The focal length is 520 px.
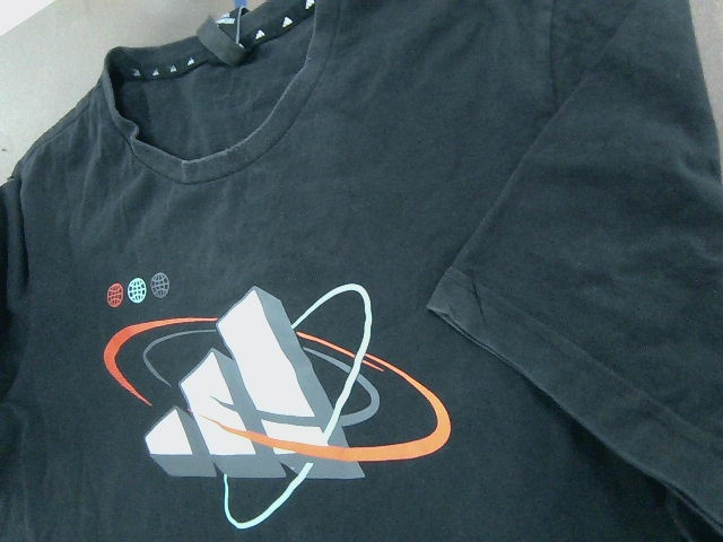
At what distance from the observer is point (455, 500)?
25.8 cm

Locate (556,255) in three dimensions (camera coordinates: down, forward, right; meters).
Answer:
(-0.006, 0.240, 0.089)

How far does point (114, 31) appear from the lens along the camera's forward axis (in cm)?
40.7

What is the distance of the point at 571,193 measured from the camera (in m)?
0.240

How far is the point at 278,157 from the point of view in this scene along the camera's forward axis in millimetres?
322

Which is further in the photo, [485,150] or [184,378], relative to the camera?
[184,378]

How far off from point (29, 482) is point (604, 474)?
0.409 m

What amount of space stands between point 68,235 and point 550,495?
382mm

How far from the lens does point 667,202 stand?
0.219 m

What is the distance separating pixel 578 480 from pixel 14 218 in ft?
1.504

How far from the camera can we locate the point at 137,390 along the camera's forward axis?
0.363 meters

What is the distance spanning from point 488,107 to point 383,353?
0.140m

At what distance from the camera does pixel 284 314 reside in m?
0.314

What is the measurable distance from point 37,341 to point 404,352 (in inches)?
12.23

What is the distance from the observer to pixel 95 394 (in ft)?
1.247

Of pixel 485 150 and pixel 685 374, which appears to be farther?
pixel 485 150

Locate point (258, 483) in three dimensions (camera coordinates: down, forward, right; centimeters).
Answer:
(12.9, 31.3, -6.3)

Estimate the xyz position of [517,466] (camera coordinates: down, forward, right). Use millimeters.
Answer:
(93, 246, 73)

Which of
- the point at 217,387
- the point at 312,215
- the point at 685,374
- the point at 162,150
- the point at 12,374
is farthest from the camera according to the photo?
the point at 12,374

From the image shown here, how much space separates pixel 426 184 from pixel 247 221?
0.390 ft

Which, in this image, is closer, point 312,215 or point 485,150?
point 485,150

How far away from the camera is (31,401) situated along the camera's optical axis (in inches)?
16.10

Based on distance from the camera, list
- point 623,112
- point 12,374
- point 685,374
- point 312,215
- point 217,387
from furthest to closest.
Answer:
point 12,374 > point 217,387 > point 312,215 > point 623,112 > point 685,374
